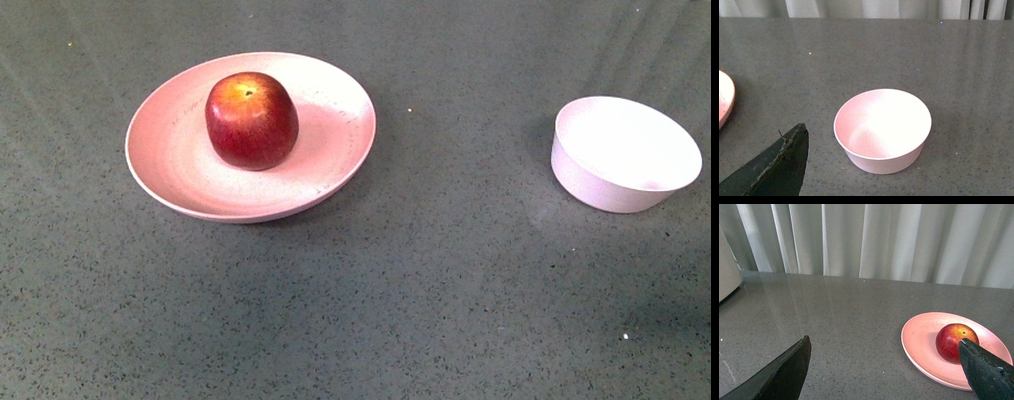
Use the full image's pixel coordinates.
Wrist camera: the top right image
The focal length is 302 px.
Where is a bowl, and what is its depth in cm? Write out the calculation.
Pixel: (883, 133)
Endpoints: (860, 168), (900, 90)
Apparent size = √((900 − 860)² + (168 − 90)²) = 88 px
True size ≈ 11.7 cm
Depth = focal length × true size / apparent size = 302 × 11.7 / 88 = 40.2 cm
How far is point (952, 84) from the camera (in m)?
0.50
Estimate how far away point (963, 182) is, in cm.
34.5
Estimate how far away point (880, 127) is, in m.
0.42
